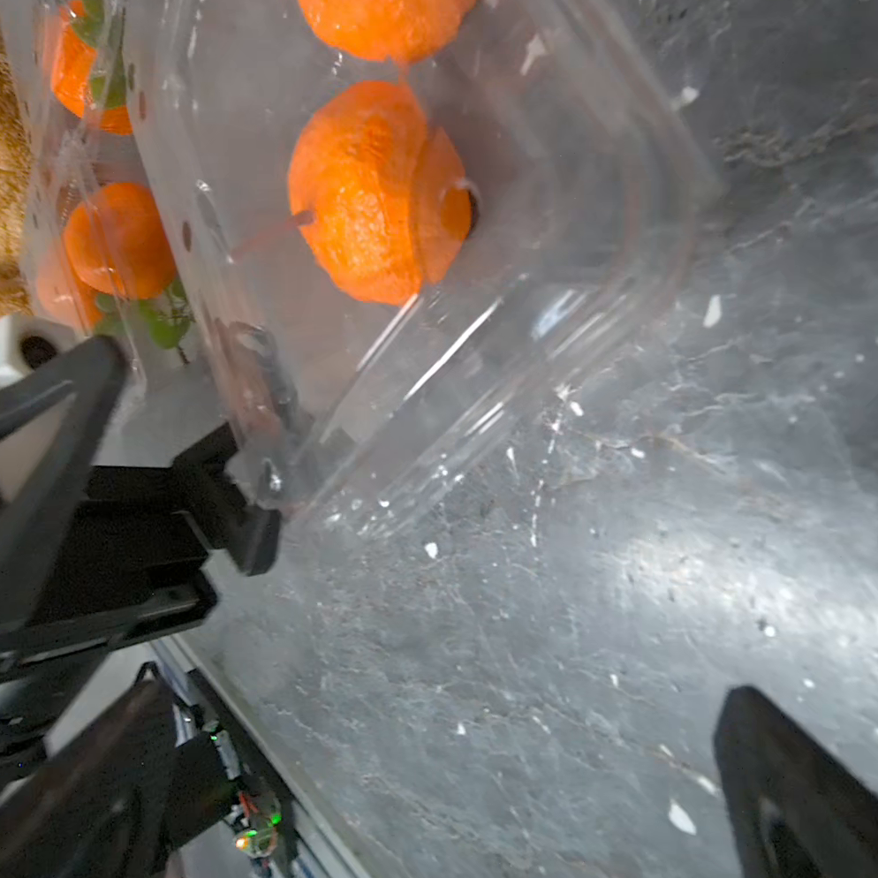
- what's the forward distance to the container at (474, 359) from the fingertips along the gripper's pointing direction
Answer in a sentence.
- Along where the gripper points, the separation between its tips and the container at (474, 359) is 11.8 centimetres.
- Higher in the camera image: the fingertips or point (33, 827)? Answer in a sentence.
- The fingertips are higher in the camera image.
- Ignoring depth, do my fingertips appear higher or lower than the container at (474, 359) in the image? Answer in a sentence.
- The fingertips are lower in the image.
